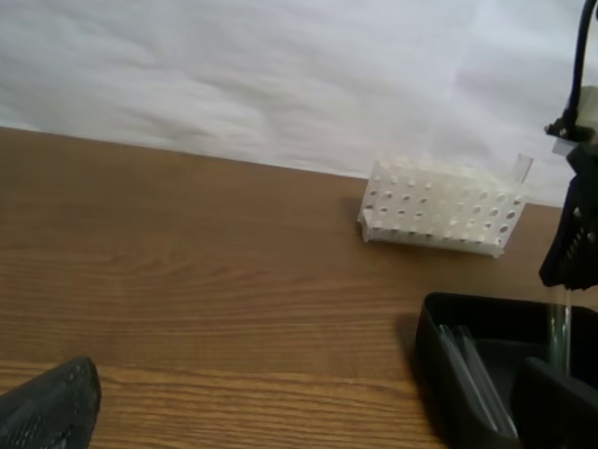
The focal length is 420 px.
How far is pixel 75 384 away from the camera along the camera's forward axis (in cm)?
8.8

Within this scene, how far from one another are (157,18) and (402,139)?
370mm

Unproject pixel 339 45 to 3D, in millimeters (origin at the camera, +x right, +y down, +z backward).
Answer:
(54, -237, -560)

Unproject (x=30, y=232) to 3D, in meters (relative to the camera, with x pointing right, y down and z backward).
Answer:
(-0.250, 0.007, -0.396)

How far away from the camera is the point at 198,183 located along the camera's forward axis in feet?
1.773

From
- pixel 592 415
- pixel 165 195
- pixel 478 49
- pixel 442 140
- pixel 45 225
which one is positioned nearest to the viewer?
pixel 592 415

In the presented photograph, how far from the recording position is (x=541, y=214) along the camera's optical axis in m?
0.675

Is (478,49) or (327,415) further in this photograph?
(478,49)

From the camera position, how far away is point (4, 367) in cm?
27.1

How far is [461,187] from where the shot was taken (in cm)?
47.2

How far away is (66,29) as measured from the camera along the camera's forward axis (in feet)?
1.740

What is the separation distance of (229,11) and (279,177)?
221mm

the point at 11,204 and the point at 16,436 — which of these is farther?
the point at 11,204

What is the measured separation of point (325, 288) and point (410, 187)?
155mm

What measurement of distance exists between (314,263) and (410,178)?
14.2 centimetres

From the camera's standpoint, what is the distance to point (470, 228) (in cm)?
49.7

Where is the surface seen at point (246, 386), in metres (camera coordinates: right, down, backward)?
(-0.036, 0.113, -0.293)

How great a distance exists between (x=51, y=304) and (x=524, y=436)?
0.334 meters

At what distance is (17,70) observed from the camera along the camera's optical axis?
0.550 m

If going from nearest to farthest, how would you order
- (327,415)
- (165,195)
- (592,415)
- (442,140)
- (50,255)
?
(592,415) → (327,415) → (50,255) → (165,195) → (442,140)

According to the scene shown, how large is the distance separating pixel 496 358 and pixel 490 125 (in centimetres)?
39.5

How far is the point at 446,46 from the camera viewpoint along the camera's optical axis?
0.569m

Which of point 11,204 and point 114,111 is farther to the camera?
point 114,111
